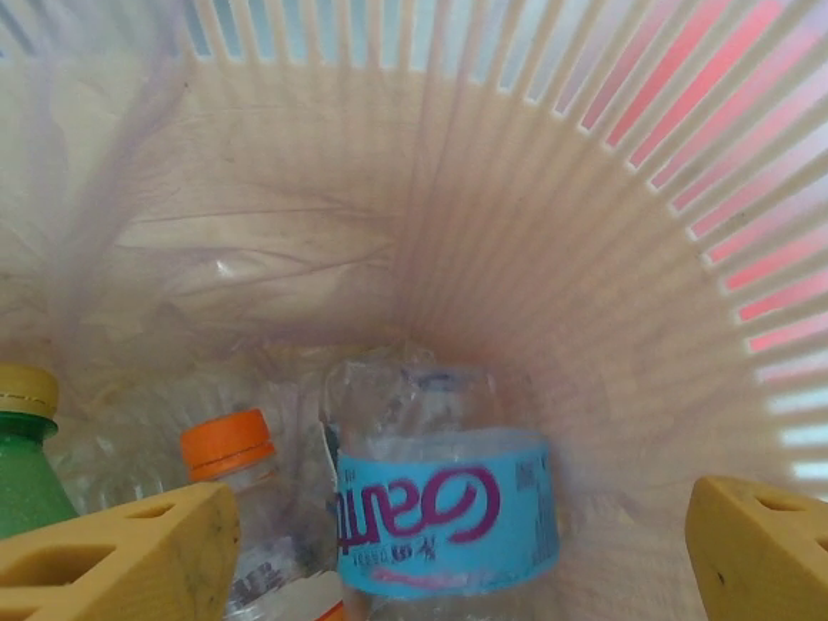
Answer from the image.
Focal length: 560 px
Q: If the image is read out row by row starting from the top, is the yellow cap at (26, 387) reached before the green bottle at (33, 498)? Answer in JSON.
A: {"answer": "yes"}
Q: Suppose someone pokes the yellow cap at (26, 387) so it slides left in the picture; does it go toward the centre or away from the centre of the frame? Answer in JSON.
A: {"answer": "away from the centre"}
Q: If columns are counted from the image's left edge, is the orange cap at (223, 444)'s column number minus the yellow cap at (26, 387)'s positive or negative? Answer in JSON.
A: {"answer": "positive"}
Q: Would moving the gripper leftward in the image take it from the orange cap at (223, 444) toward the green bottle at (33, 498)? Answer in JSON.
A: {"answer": "yes"}
